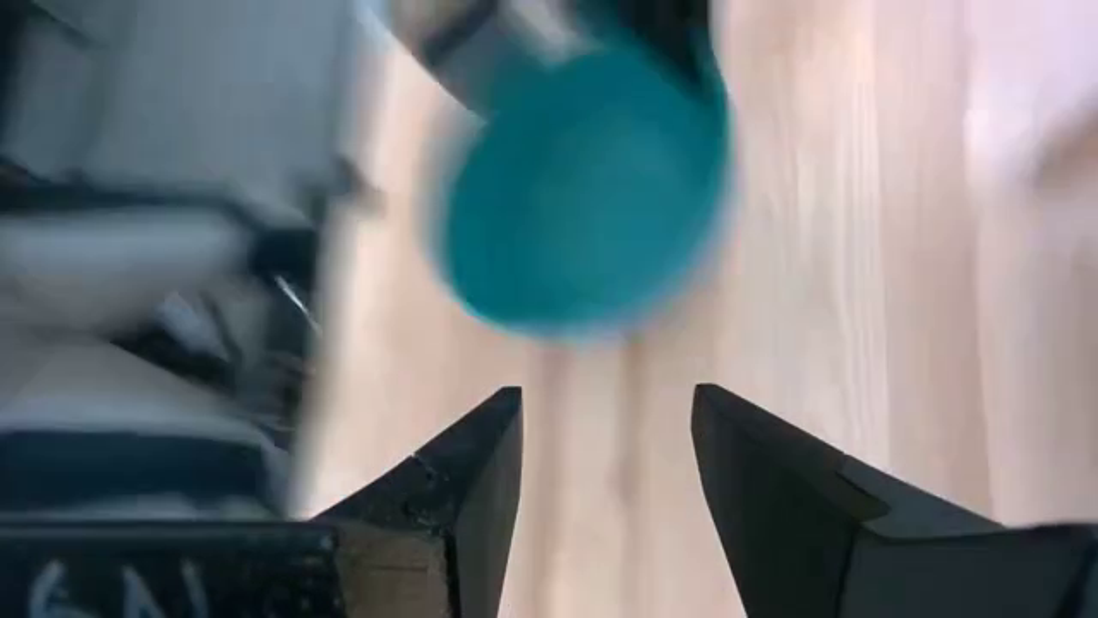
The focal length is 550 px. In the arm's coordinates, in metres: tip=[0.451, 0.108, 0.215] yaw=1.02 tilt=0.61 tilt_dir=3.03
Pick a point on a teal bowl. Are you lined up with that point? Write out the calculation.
Teal bowl: at (584, 189)
Going straight down, the gripper lands at: (676, 412)
Gap right in the picture ≈ -0.031 m
Gap up in the picture ≈ 0.097 m
Picture right, in the arm's axes = (cos(yaw), sin(yaw)) = (cos(1.02), sin(1.02)) = (0.523, 0.852)
Picture up, in the arm's axes = (-sin(yaw), cos(yaw)) = (-0.852, 0.523)
Move = gap right × picture right + gap up × picture up = -0.031 × (0.523, 0.852) + 0.097 × (-0.852, 0.523) = (-0.099, 0.024) m
Goal = tip + move = (0.451, 0.108) + (-0.099, 0.024) = (0.352, 0.132) m
Distance to move = √((-0.099)² + 0.024²) = 0.102 m
Lined up (within 0.02 m)? 0.102 ≥ 0.02, so no
